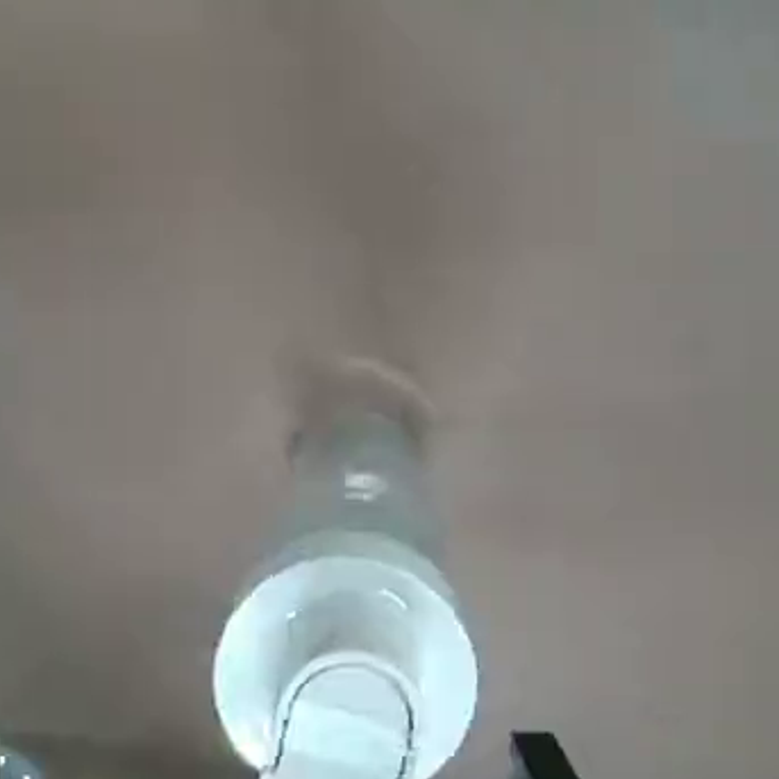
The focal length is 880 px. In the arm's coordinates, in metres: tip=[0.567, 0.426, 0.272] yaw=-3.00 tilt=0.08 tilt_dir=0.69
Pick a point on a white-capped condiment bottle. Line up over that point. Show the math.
White-capped condiment bottle: pixel (346, 668)
Spot straight below the gripper: (274, 698)
Gap right in the picture ≈ 0.014 m
Gap up in the picture ≈ 0.007 m
Picture right, in the arm's axes = (cos(yaw), sin(yaw)) = (cos(-3.00), sin(-3.00)) = (-0.990, -0.141)
Picture up, in the arm's axes = (-sin(yaw), cos(yaw)) = (0.141, -0.990)
Move = gap right × picture right + gap up × picture up = 0.014 × (-0.990, -0.141) + 0.007 × (0.141, -0.990) = (-0.013, -0.009) m
New position = tip + move = (0.567, 0.426) + (-0.013, -0.009) = (0.554, 0.417) m
Length of the move = √((-0.013)² + (-0.009)²) = 0.016 m
Lined up before moving (within 0.02 m)? 0.016 < 0.02, so yes
